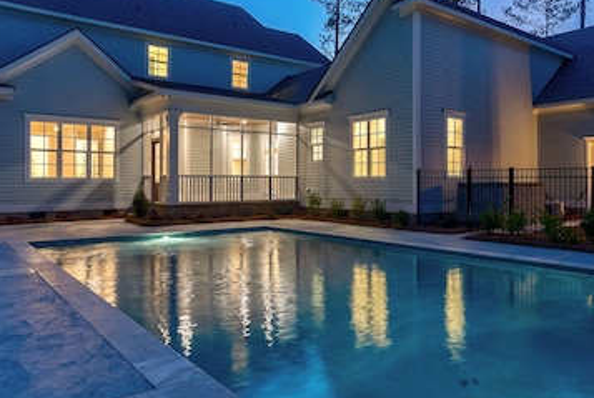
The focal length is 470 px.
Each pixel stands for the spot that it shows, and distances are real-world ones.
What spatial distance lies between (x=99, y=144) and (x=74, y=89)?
186cm

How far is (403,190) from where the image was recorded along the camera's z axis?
13136 mm

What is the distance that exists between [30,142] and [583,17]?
24.5 metres

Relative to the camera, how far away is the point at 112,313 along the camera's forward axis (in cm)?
533

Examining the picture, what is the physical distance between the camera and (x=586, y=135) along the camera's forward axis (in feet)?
44.6

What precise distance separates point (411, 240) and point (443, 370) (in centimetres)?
641

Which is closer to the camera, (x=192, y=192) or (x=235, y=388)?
(x=235, y=388)

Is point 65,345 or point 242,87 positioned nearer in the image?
point 65,345

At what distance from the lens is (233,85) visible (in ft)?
70.7

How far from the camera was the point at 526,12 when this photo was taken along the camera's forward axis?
986 inches

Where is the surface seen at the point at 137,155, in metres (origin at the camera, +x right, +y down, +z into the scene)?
(-5.36, -1.55, 17.41)

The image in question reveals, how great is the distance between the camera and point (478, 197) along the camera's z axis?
41.2ft

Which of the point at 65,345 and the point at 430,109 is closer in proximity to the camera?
the point at 65,345

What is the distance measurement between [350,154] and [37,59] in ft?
31.9

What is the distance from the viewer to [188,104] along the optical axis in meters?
15.1

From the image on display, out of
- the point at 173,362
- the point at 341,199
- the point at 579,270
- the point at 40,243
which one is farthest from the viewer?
the point at 341,199

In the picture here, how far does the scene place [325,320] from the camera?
5.62m

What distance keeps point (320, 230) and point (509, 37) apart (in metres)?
8.67

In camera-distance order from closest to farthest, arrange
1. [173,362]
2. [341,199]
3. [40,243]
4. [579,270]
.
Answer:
1. [173,362]
2. [579,270]
3. [40,243]
4. [341,199]

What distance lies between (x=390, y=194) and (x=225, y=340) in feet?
30.5

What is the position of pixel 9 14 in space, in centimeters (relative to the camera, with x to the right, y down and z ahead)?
(-930, -615, 1702)

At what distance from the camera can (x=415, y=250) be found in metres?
9.49

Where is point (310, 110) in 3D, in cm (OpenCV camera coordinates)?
(56, -319, 1696)
